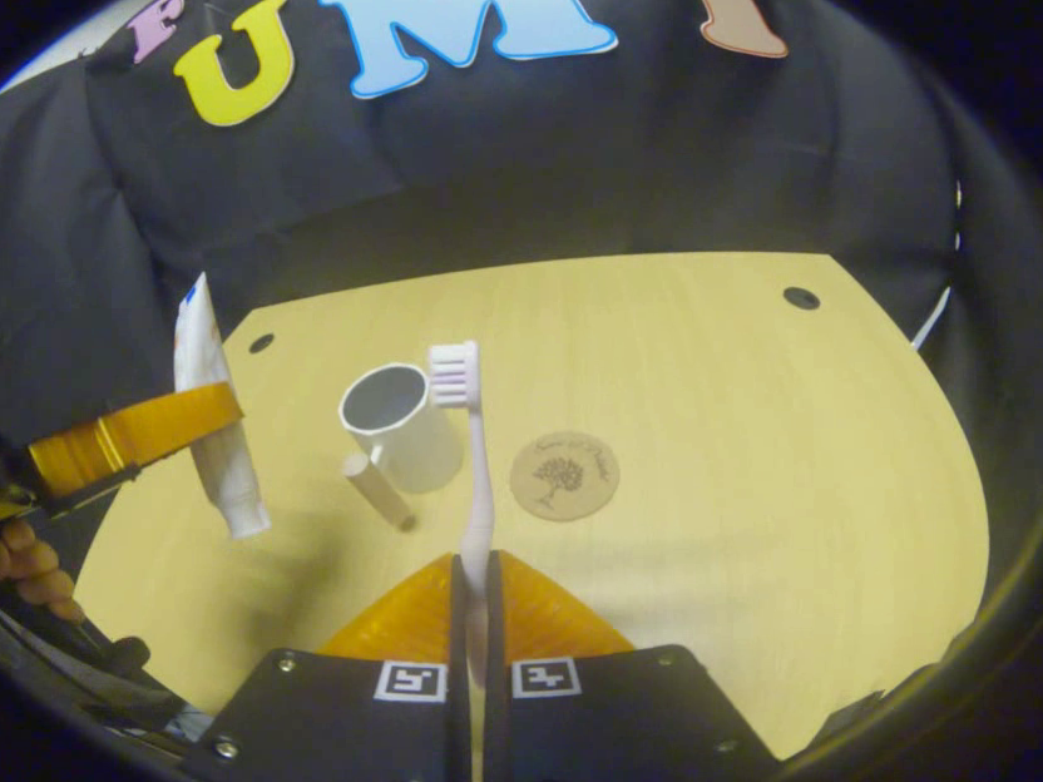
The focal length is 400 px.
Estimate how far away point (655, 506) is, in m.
0.285
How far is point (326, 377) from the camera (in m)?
0.523
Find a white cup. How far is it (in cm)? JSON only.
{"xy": [408, 458], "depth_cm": 31.5}
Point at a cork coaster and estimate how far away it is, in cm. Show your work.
Position in the image: (564, 468)
Opposite edges: (510, 476), (618, 476)
Apparent size = 618 - 510 = 108 px
Actual size ~ 9.3 cm
Depth = focal length * actual size / apparent size = 400 * 9.3 / 108 = 34.4 cm
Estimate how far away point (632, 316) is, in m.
0.471
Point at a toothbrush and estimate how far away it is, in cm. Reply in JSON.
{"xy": [453, 357], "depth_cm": 14.4}
